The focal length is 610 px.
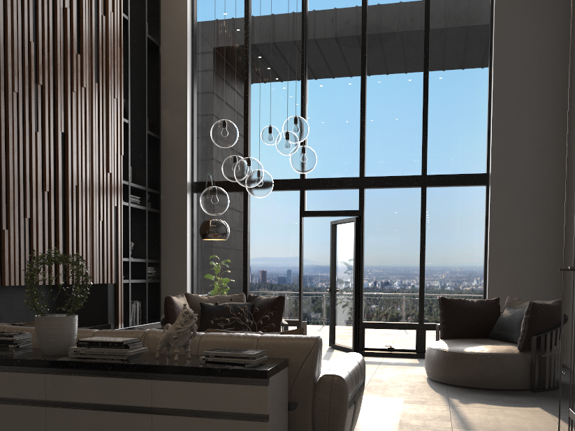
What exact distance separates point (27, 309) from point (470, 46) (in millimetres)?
6615

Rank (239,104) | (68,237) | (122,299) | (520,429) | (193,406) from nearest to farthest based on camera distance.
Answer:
(193,406) < (520,429) < (68,237) < (122,299) < (239,104)

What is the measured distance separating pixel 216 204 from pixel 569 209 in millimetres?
5112

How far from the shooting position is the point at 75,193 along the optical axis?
6838mm

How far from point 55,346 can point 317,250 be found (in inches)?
938

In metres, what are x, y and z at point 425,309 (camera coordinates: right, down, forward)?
(1.94, 1.32, 8.51)

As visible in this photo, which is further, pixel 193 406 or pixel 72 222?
pixel 72 222

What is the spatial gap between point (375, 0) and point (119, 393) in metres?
7.61

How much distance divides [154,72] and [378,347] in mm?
5232

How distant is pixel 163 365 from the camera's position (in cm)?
281

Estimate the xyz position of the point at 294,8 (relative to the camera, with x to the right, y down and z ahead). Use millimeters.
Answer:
(99, -2960, 9371)

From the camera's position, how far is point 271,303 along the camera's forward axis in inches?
279

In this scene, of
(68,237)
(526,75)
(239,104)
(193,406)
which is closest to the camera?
(193,406)

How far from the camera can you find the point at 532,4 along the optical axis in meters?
8.34

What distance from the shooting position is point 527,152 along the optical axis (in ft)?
26.8

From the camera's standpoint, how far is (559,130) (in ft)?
26.6

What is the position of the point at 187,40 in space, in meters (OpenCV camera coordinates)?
(-1.47, -2.54, 9.44)

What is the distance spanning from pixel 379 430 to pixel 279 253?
500cm

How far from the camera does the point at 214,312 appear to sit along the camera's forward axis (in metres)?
7.21

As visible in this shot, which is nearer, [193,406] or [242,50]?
[193,406]

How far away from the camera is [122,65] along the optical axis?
798 centimetres

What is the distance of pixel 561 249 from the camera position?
7.93m

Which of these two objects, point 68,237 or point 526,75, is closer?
point 68,237
